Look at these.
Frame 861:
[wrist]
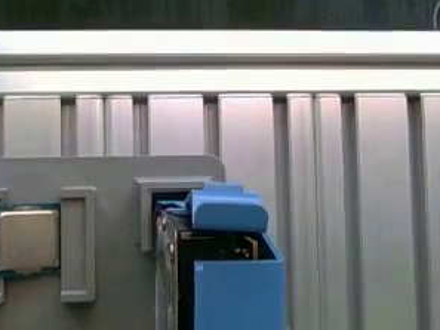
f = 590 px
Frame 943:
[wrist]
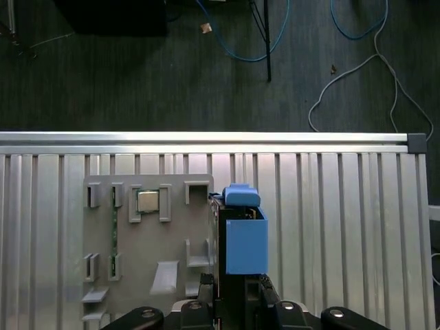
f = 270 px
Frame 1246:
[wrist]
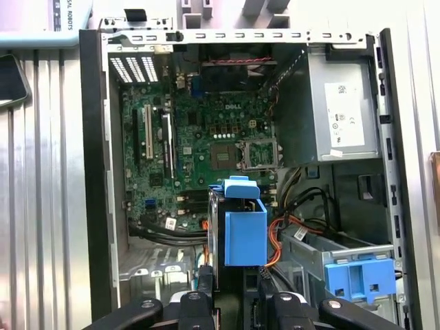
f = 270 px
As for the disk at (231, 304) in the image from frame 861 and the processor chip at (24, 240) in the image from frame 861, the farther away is the processor chip.
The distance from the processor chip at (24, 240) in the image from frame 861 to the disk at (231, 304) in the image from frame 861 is 20 centimeters.
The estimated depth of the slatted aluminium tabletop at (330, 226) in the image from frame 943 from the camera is 48 centimeters.
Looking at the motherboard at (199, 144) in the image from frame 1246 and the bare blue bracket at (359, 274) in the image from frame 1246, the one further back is the motherboard.
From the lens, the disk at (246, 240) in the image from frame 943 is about 13 centimeters away.
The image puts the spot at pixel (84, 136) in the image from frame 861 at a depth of 32 centimeters.
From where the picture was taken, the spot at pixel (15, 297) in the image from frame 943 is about 41 centimeters away.
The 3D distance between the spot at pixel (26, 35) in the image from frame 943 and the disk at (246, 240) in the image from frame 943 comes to 153 centimeters.
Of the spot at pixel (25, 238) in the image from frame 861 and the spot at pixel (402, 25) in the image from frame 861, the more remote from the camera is the spot at pixel (402, 25) in the image from frame 861.
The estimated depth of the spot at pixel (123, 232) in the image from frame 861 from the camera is 31 centimeters.
